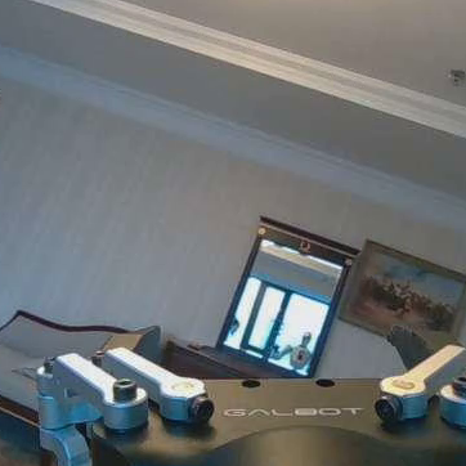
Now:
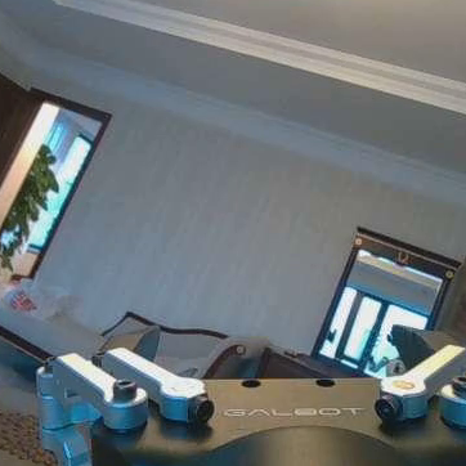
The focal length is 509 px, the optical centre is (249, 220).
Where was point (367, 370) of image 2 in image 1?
[271, 358]
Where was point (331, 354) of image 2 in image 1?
[236, 345]
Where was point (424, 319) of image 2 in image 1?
[324, 307]
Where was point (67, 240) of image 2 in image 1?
out of view
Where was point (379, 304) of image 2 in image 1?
[282, 293]
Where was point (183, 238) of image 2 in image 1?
[79, 230]
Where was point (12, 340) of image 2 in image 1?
out of view
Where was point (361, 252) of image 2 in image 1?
[264, 242]
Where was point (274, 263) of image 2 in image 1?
[177, 254]
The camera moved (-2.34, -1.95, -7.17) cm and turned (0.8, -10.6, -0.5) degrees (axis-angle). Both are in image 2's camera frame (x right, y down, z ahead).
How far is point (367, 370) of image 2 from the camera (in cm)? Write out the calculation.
Match in image 1: (271, 358)
Lens distortion: small
Corrected for the turn = (271, 358) rotated by (-0.8, 10.6, 0.5) degrees = (366, 370)
Disparity in x = 366 - 367 = -1 px, too small to triangulate
Depth ≈ 348.0 cm
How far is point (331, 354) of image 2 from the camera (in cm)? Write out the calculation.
Match in image 1: (236, 345)
Lens distortion: small
Corrected for the turn = (236, 345) rotated by (-0.8, 10.6, 0.5) degrees = (330, 354)
Disparity in x = 330 - 331 = -1 px, too small to triangulate
Depth ≈ 361.3 cm
